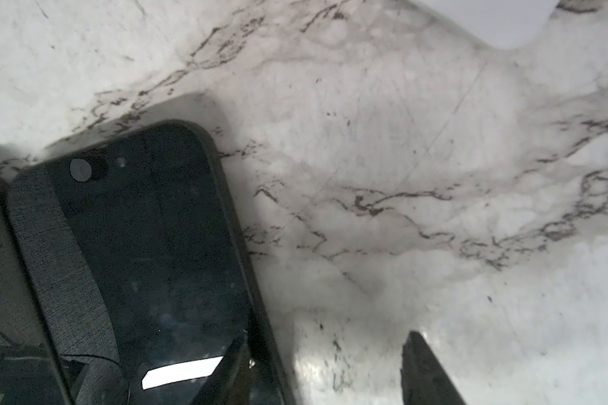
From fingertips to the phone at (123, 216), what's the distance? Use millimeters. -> 70 mm
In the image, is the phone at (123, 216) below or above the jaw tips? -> above
